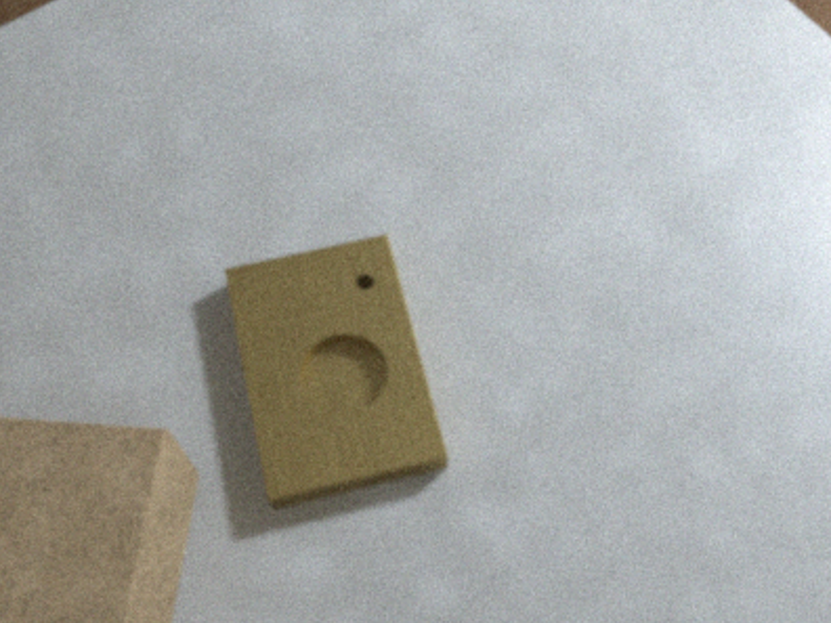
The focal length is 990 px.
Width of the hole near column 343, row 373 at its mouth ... 2.4cm
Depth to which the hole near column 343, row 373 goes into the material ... 0.4cm
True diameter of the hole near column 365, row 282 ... 0.5cm
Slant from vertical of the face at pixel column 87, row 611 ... 90°
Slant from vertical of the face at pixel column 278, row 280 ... 90°
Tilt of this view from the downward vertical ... 28°
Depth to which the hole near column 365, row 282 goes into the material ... 0.7cm
